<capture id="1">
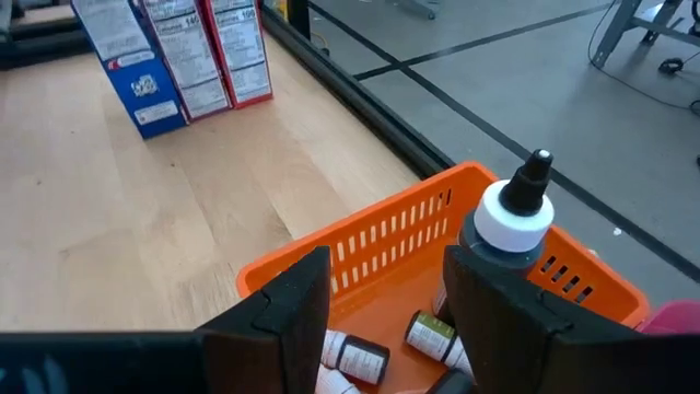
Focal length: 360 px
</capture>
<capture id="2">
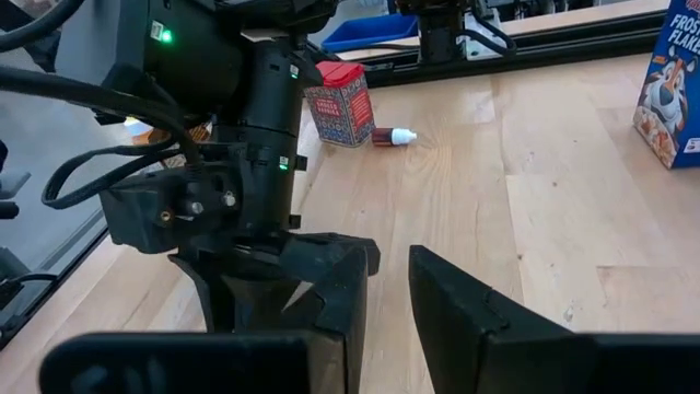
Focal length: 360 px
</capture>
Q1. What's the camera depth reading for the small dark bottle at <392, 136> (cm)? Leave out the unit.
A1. 38.1

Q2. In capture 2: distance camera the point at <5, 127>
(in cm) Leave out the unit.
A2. 272.1

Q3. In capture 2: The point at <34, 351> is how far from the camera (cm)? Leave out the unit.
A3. 29.3

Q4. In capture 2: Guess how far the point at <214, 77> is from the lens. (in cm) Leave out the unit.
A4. 17.7

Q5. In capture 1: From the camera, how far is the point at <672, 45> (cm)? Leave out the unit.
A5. 234.0

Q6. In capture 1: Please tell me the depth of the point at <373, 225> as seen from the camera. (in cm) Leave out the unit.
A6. 19.3

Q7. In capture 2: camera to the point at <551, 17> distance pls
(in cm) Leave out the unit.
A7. 52.9

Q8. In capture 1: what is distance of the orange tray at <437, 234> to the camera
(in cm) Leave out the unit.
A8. 23.5

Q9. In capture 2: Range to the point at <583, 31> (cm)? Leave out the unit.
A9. 44.8

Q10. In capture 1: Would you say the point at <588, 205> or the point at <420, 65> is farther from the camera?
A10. point at <420, 65>

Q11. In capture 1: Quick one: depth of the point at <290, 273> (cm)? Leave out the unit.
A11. 8.4

